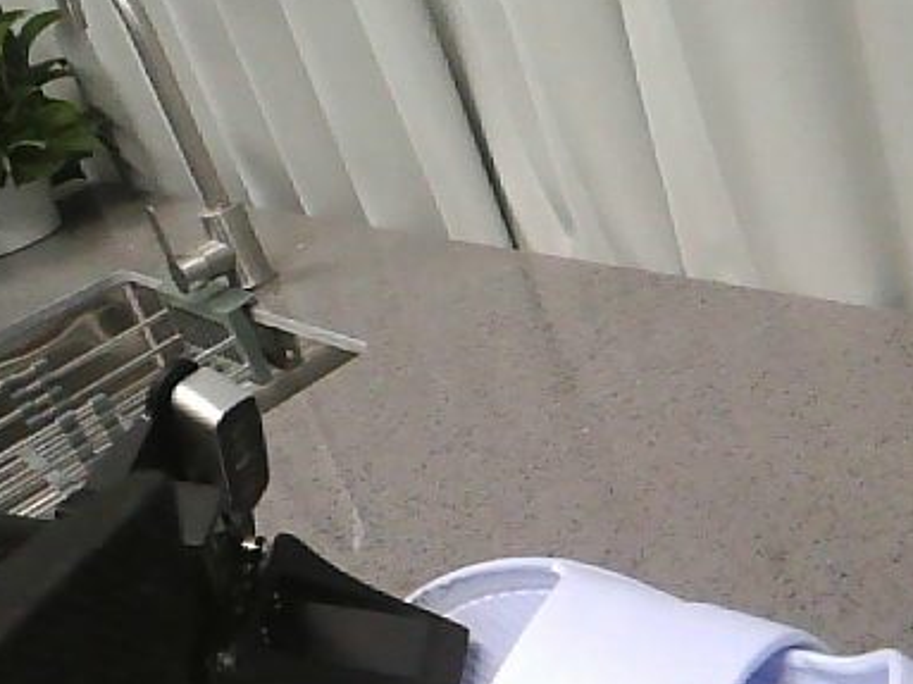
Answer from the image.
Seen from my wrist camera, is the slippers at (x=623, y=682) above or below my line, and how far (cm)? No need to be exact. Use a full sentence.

In the gripper's frame, the slippers at (x=623, y=682) sits relative to its pointing line, up or down, at 16 centimetres down.

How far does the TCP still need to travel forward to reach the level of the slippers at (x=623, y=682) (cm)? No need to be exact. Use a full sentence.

The along-axis distance from the fingertips to the slippers at (x=623, y=682) works out to 16 centimetres.

